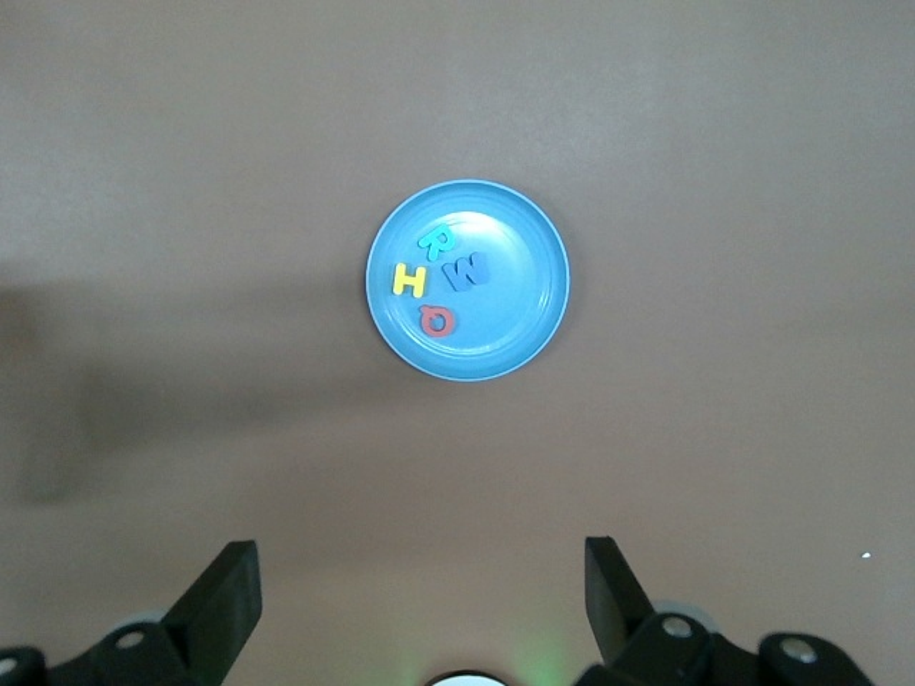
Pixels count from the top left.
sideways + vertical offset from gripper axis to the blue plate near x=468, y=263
right: 2.2 centimeters; up: 9.5 centimeters
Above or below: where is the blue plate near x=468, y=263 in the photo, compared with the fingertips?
above
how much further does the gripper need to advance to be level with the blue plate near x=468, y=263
39.6 centimeters
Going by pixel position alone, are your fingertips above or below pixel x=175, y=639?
above
